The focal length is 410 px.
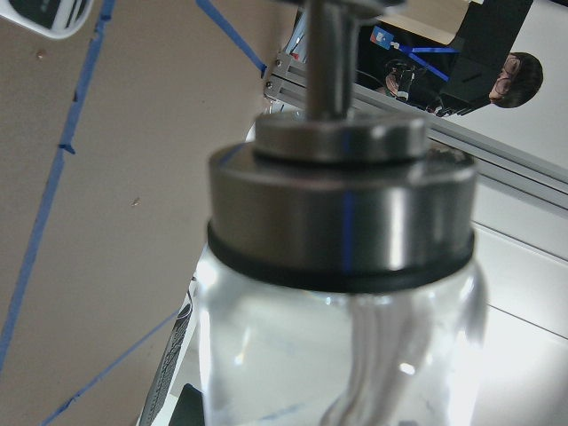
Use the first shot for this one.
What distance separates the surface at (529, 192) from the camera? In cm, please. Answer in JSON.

{"result_cm": 55.4}

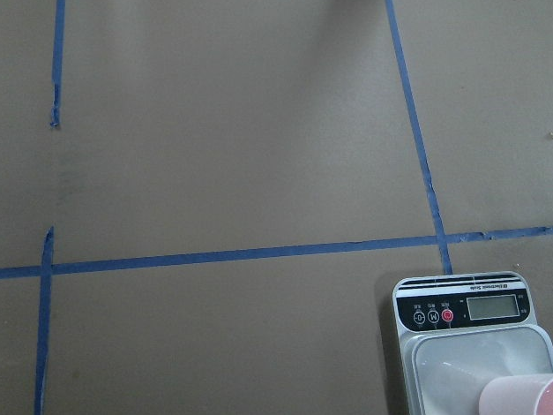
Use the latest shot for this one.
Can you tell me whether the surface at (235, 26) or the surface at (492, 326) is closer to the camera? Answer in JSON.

{"result": "surface at (492, 326)"}

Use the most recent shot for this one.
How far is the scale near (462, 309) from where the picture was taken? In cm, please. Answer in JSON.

{"result_cm": 40.6}

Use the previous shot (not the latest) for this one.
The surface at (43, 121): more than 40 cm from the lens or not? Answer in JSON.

{"result": false}

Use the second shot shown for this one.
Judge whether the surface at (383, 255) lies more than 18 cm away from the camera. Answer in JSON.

{"result": true}

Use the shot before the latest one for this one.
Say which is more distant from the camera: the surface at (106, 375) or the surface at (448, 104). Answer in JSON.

{"result": "surface at (448, 104)"}

